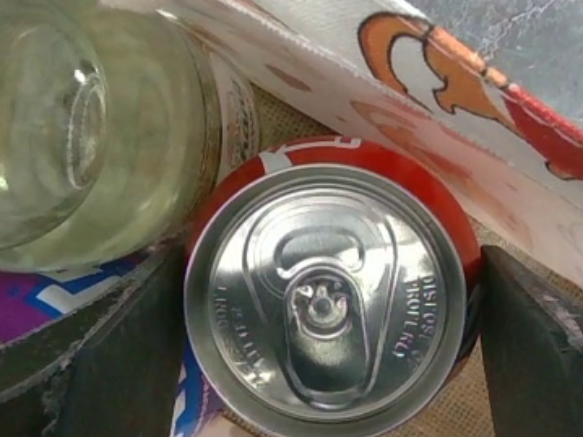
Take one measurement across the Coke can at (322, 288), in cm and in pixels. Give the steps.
True size ≈ 5.4 cm
Opposite edges: (185, 278), (467, 300)
Size in the image = √((467 - 185)² + (300 - 278)²) = 283 px
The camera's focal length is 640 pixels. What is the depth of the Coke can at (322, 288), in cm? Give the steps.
Distance = focal length × true size / size in the image = 640 × 5.4 / 283 = 12.2 cm
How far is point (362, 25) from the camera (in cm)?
8.9
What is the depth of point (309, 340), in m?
0.120
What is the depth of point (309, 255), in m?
0.120
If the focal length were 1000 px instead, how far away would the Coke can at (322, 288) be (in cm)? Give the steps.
Distance = focal length × true size / size in the image = 1000 × 5.4 / 283 = 19.1 cm
